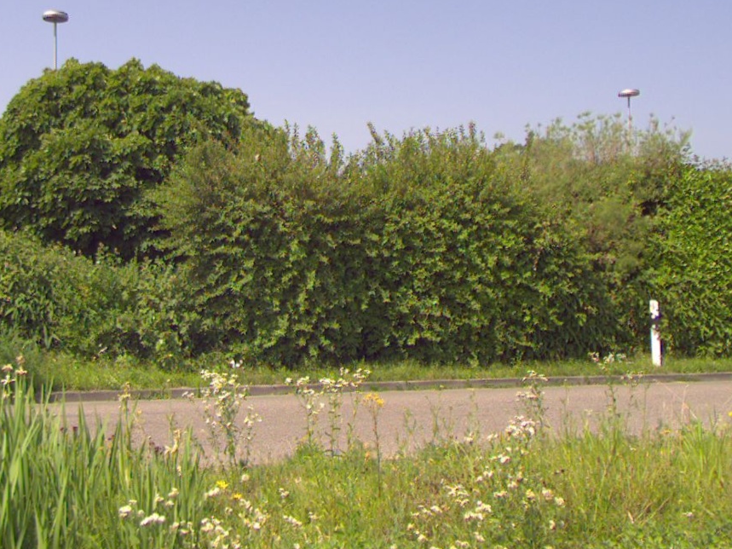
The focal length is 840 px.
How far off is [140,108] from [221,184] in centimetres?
301

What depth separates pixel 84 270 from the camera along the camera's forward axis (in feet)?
38.1

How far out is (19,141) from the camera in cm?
1377

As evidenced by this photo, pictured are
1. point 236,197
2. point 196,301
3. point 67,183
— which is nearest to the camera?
point 236,197

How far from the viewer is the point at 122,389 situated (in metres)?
10.2

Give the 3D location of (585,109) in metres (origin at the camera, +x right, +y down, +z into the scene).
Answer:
(4.20, -3.13, 17.48)

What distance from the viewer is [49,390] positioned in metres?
9.83

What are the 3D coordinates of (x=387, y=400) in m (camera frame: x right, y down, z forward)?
(0.22, 1.41, 10.05)

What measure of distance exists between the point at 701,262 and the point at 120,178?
1016 cm

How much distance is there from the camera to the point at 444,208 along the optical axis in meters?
13.0

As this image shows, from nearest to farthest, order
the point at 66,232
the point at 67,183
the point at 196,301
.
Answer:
the point at 196,301, the point at 67,183, the point at 66,232

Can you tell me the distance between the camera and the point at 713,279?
627 inches

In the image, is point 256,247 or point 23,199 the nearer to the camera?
point 256,247

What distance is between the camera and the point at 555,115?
54.8 feet

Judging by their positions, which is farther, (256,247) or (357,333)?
(357,333)

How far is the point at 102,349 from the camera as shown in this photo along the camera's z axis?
1116cm

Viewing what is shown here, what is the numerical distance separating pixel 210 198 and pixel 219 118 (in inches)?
137

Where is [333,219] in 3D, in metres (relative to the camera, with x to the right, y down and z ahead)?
(-0.52, -0.81, 12.85)

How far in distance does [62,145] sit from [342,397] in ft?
21.5

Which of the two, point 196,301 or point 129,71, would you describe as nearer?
point 196,301

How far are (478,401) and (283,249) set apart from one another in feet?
11.4

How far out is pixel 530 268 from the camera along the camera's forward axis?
45.4ft

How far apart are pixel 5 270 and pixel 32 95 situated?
4194 mm
